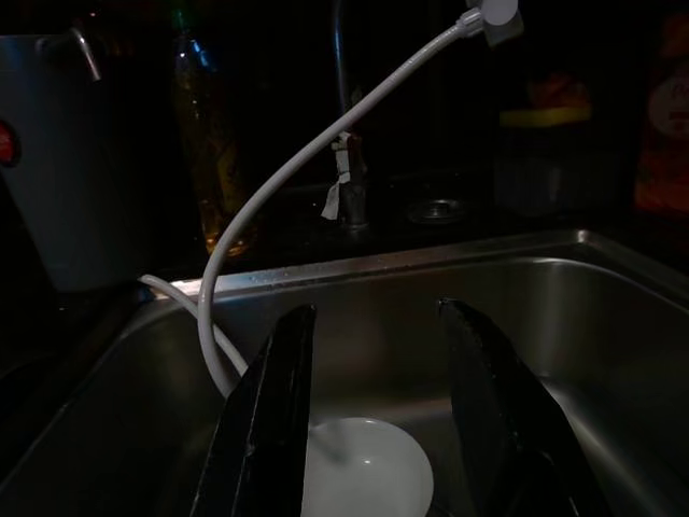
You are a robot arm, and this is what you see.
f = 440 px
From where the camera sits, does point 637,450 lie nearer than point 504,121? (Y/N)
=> Y
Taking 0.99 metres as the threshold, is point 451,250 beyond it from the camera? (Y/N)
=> N
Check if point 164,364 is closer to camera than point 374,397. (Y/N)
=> Y
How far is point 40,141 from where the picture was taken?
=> about 0.380 metres
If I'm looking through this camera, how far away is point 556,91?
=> about 0.454 metres
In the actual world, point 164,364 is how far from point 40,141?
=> about 0.231 metres
